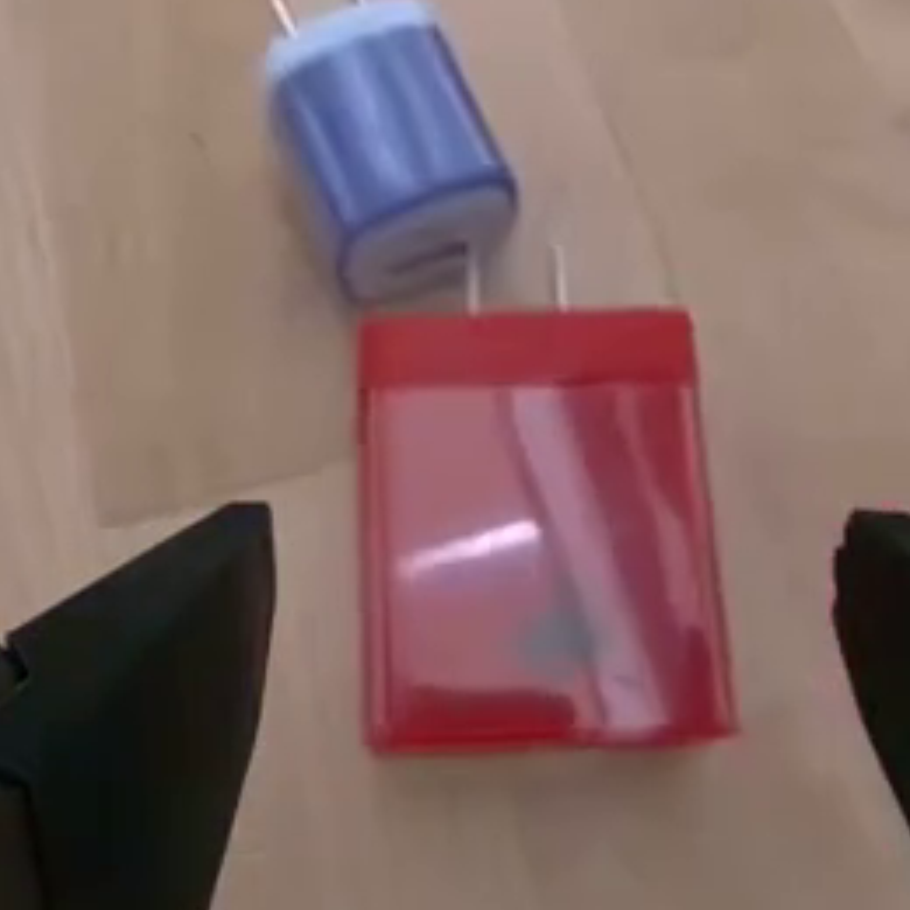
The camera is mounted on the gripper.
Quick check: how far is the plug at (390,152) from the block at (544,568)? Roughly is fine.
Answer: Around 61 millimetres, point to point.
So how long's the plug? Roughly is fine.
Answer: Looks like 44 millimetres.
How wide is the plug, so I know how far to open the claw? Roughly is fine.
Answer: Roughly 29 millimetres.
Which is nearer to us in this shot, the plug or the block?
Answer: The block is nearer the lens.
